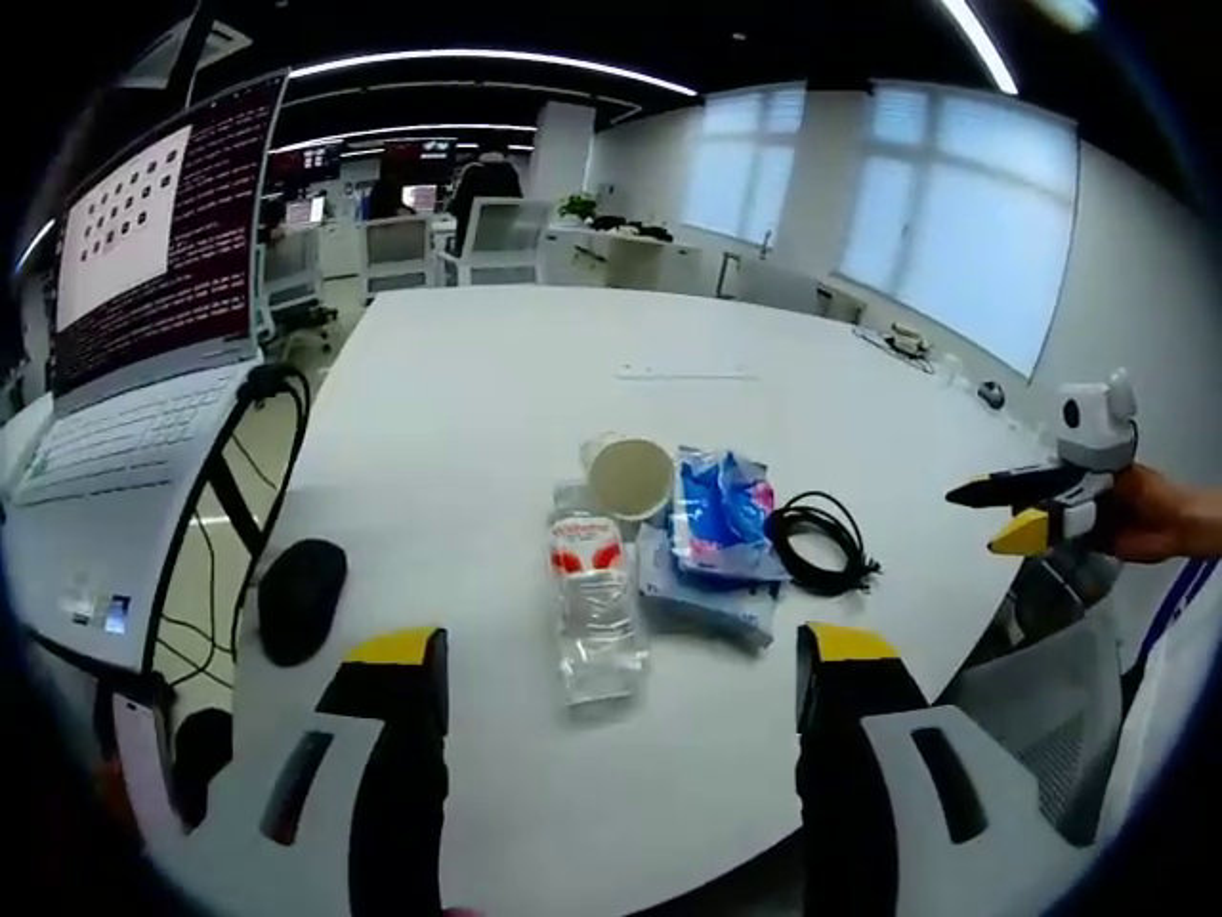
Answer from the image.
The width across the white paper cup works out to 3 inches.
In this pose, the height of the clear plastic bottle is 2 inches.
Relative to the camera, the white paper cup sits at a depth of 12 inches.
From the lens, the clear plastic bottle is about 9 inches away.
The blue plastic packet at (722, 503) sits 13 inches from the camera.
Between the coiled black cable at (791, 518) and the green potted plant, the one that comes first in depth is the coiled black cable.
